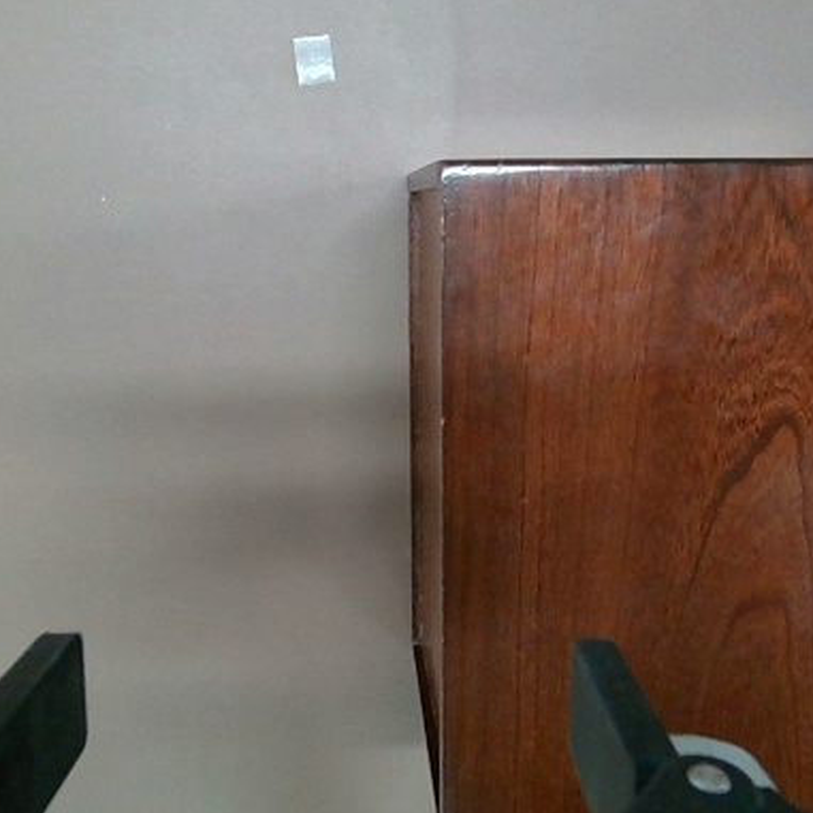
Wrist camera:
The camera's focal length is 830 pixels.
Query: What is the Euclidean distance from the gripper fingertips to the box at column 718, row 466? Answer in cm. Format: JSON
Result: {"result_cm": 26.6}
